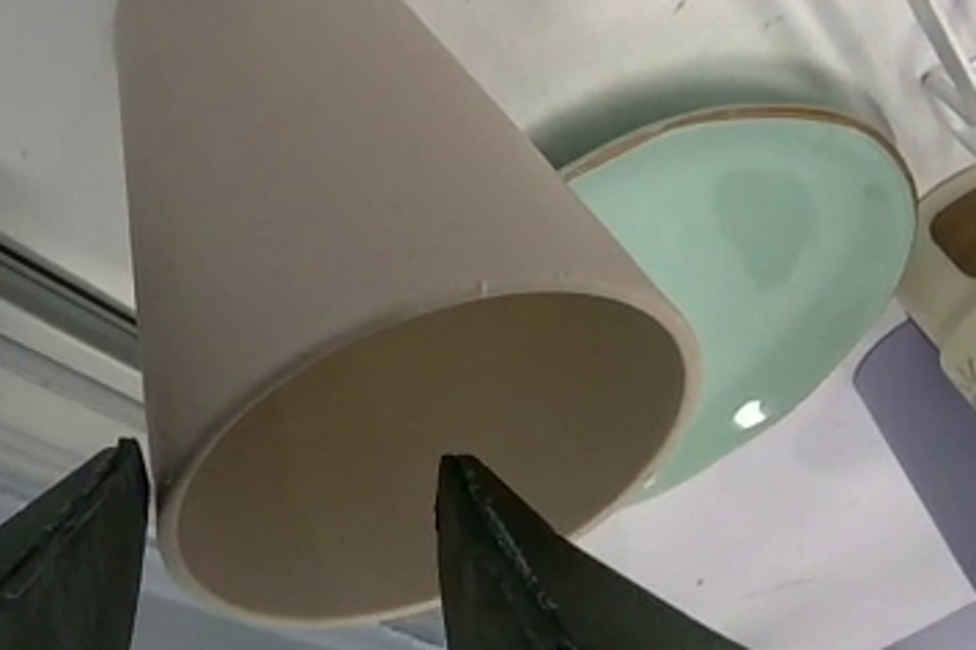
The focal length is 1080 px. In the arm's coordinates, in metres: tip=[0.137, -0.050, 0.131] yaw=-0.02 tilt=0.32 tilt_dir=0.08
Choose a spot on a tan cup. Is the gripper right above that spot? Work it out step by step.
Tan cup: pixel (335, 226)
Going straight down, the gripper lands at: (136, 38)
Offset right in the picture ≈ 0.012 m
Offset up in the picture ≈ 0.025 m, ignoring height (the point only appears below the landing spot because of the viewpoint)
Picture right, in the arm's axes = (cos(yaw), sin(yaw)) = (cos(-0.02), sin(-0.02)) = (1.000, -0.020)
Picture up, in the arm's axes = (-sin(yaw), cos(yaw)) = (0.020, 1.000)
Move = offset right · picture right + offset up · picture up = 0.012 · (1.000, -0.020) + 0.025 · (0.020, 1.000) = (0.013, 0.025) m
New position = tip + move = (0.137, -0.050) + (0.013, 0.025) = (0.150, -0.025) m
Distance to move = √(0.013² + 0.025²) = 0.028 m
Lined up (within 0.02 m)? 0.028 ≥ 0.02, so no
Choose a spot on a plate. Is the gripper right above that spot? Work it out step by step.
Plate: pixel (774, 267)
Going straight down, the gripper lands at: (136, 38)
Offset right in the picture ≈ 0.198 m
Offset up in the picture ≈ -0.128 m
Picture right, in the arm's axes = (cos(yaw), sin(yaw)) = (cos(-0.02), sin(-0.02)) = (1.000, -0.020)
Picture up, in the arm's axes = (-sin(yaw), cos(yaw)) = (0.020, 1.000)
Move = offset right · picture right + offset up · picture up = 0.198 · (1.000, -0.020) + (-0.128) · (0.020, 1.000) = (0.195, -0.132) m
New position = tip + move = (0.137, -0.050) + (0.195, -0.132) = (0.332, -0.182) m
Distance to move = √(0.195² + (-0.132)²) = 0.235 m
Lined up (within 0.02 m)? 0.235 ≥ 0.02, so no
